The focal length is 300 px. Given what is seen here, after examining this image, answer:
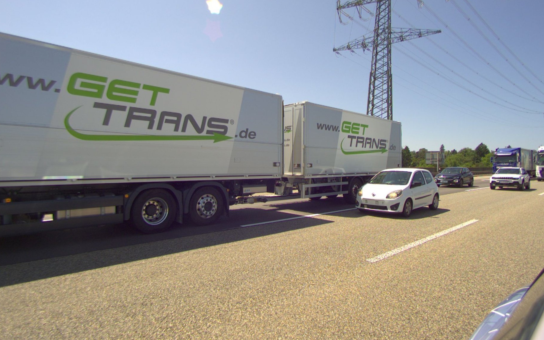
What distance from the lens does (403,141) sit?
14828 millimetres

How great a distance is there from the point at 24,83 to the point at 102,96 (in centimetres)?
121

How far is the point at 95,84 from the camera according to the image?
18.7ft

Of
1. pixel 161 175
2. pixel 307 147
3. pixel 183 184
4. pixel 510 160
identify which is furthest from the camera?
pixel 510 160

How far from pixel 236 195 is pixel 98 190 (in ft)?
11.2

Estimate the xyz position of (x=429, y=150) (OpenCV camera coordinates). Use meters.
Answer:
(22.69, -2.78, 43.02)

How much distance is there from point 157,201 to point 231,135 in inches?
97.4

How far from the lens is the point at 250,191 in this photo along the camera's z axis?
866cm

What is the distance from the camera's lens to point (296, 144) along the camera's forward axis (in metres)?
10.2

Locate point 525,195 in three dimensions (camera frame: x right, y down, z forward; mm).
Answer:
(13333, 1273, 15931)

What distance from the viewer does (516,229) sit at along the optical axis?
23.9 feet

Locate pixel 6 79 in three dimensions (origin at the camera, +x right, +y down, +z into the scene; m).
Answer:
(-4.46, -1.45, 4.81)

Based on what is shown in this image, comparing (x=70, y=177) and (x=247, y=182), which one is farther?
(x=247, y=182)

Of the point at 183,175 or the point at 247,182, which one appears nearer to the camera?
the point at 183,175

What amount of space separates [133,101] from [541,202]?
15.8 meters

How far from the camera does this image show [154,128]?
6.48 metres

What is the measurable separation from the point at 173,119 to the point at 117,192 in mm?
1967

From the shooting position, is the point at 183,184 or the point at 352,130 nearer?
the point at 183,184

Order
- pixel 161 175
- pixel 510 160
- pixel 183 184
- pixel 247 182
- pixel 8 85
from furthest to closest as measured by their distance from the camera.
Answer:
pixel 510 160 > pixel 247 182 > pixel 183 184 > pixel 161 175 > pixel 8 85

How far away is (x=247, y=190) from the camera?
856 centimetres

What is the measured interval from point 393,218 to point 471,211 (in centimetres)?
338

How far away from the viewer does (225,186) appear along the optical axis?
8.29 metres

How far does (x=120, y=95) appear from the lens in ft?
19.7
